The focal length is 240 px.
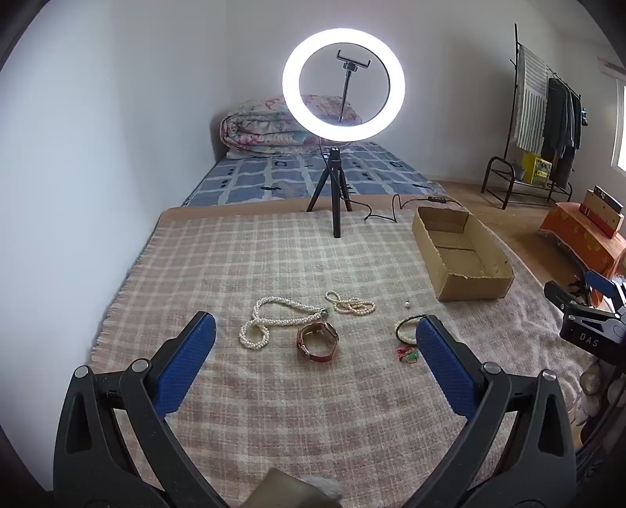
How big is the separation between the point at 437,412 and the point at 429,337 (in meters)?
0.25

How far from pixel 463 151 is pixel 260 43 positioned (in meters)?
1.88

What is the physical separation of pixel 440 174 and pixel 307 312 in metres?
2.04

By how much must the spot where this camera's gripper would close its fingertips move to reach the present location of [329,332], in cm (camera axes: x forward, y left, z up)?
(19.8, -2.2, -8.7)

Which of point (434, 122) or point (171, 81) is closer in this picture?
point (171, 81)

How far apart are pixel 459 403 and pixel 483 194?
230.4cm

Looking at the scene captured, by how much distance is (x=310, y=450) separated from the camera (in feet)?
0.66

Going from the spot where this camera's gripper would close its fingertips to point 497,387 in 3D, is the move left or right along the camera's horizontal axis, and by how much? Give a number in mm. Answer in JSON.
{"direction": "right", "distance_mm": 58}

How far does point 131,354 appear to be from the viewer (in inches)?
10.79

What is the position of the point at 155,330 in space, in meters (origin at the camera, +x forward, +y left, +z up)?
(0.320, 0.262, -0.138)

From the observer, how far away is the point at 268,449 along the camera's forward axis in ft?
0.66

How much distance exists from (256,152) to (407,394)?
122.0cm

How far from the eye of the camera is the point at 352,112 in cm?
108.4

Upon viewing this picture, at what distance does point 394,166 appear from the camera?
1.13m

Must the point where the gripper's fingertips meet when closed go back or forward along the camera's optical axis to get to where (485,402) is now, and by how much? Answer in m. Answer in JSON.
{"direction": "back", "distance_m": 0.085}

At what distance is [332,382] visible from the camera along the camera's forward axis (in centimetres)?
27.8

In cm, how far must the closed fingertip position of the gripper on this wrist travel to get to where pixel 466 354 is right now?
8.3

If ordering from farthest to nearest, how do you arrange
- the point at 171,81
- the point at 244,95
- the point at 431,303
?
the point at 244,95 > the point at 171,81 > the point at 431,303

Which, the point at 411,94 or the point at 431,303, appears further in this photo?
the point at 411,94

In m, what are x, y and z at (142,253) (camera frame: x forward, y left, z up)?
(0.494, 0.428, -0.016)

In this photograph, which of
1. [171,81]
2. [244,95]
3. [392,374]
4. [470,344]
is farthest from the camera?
[244,95]

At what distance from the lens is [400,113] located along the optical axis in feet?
5.15

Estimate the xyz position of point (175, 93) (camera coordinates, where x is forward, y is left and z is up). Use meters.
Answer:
(0.607, 0.478, 0.528)

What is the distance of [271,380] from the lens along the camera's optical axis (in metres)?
0.28

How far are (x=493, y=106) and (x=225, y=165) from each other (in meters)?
2.32

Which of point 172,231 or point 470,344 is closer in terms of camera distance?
point 470,344

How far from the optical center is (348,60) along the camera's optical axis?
37.2 centimetres
